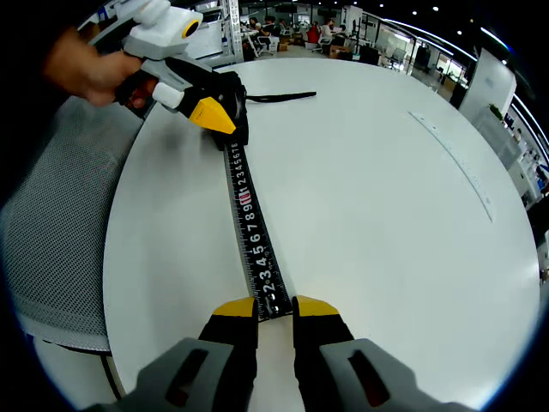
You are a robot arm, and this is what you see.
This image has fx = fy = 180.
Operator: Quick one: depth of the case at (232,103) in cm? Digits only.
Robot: 16.2
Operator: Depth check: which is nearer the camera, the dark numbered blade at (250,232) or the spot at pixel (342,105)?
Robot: dark numbered blade at (250,232)
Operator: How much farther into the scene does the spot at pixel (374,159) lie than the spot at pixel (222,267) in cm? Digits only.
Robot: 5.9
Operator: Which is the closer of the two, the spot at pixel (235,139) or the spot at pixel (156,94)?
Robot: spot at pixel (156,94)
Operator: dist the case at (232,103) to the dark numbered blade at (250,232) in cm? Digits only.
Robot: 13.5
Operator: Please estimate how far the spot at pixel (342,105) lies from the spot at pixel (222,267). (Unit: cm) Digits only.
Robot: 31.3
